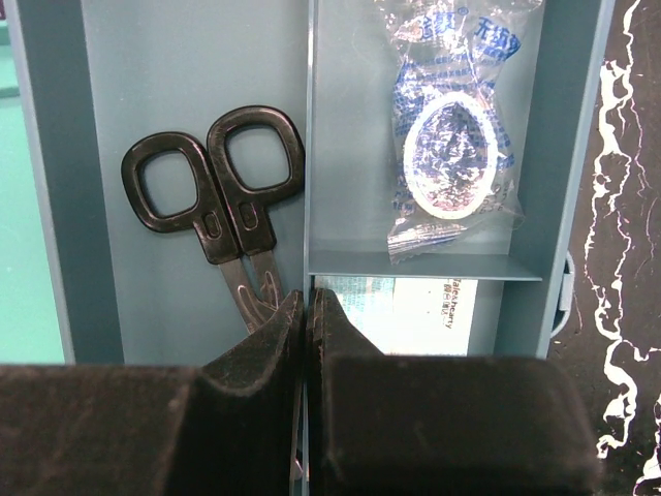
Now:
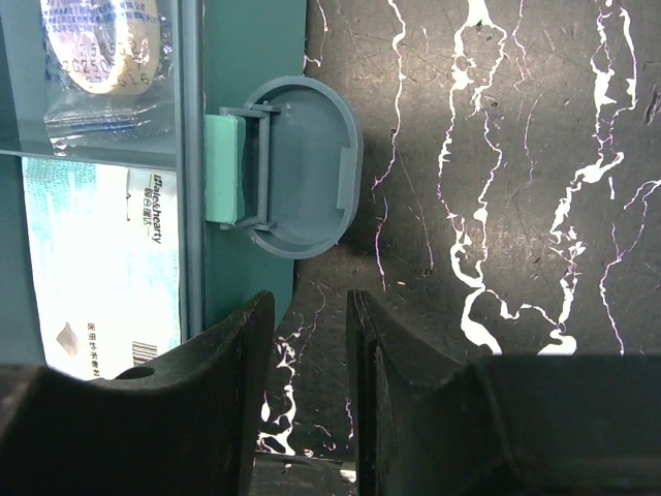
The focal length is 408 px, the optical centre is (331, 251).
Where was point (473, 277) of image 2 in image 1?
[612, 331]
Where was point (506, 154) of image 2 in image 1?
[634, 240]
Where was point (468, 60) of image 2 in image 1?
[604, 177]
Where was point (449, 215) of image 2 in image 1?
[593, 287]
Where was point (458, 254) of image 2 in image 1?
[600, 316]
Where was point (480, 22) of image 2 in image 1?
[612, 152]
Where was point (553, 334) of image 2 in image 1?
out of view
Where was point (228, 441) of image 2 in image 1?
on the gripper
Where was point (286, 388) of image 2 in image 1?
hidden
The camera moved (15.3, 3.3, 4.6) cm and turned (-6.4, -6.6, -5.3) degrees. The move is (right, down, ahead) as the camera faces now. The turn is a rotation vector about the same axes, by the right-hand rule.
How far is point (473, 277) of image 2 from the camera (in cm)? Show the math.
Match in image 1: (612, 331)
Lens distortion: small
Without the rotation = (612, 331) rotated by (6.4, 6.6, 5.3) degrees = (673, 319)
Parallax in x = 673 − 473 = 200 px
Pixels from centre = 673 − 331 = 342 px
Depth = (focal length × move right − pixels from centre × move ahead) ÷ parallax = (408 × 15.3 − 342 × 4.6) ÷ 200 = (6242.4 − 1573.2) ÷ 200 = 4669.2 ÷ 200 = 23.3 cm
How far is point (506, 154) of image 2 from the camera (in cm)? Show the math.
Match in image 1: (634, 240)
Lens distortion: small
Without the rotation = (634, 240) rotated by (6.4, 6.6, 5.3) degrees = (718, 224)
Parallax in x = 718 − 506 = 212 px
Pixels from centre = 718 − 331 = 387 px
Depth = (focal length × move right − pixels from centre × move ahead) ÷ parallax = (408 × 15.3 − 387 × 4.6) ÷ 212 = (6242.4 − 1780.2) ÷ 212 = 4462.2 ÷ 212 = 21.0 cm
